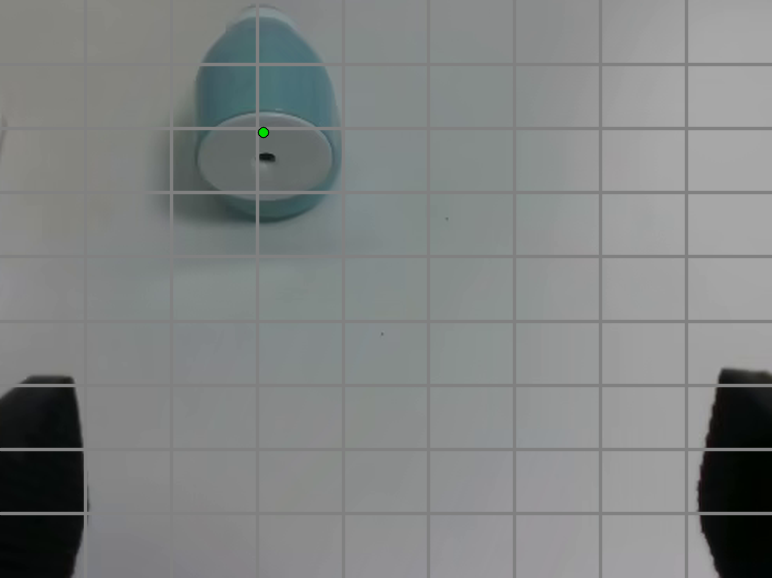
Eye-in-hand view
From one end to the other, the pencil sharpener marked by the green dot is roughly 10.0 centimetres.
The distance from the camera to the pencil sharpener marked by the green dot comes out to 39.4 centimetres.
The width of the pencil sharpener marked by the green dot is 6.1 centimetres.
